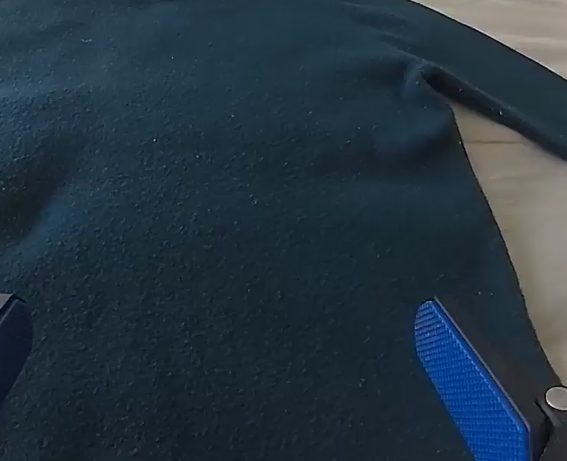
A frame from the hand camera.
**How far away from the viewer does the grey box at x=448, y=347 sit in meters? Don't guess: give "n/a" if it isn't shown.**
n/a

**At which pixel can you see a dark green sweater, and how far away, in meters? Don't guess: give "n/a" if it isn't shown.**
x=162, y=148, 0.264 m

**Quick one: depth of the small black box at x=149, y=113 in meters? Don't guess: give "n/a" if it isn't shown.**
n/a

